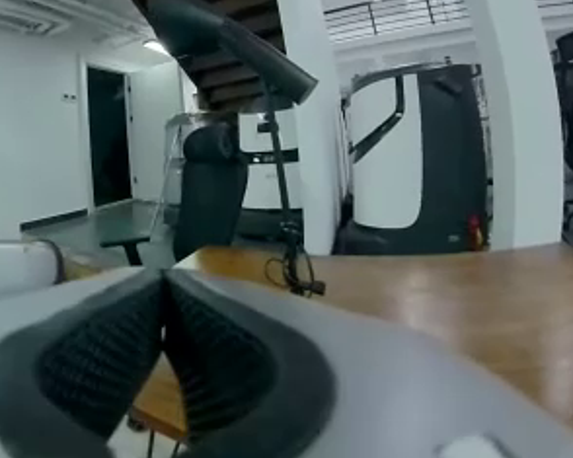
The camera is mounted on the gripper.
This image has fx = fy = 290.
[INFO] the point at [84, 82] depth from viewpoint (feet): 9.3
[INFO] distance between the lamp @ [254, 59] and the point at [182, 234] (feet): 3.7
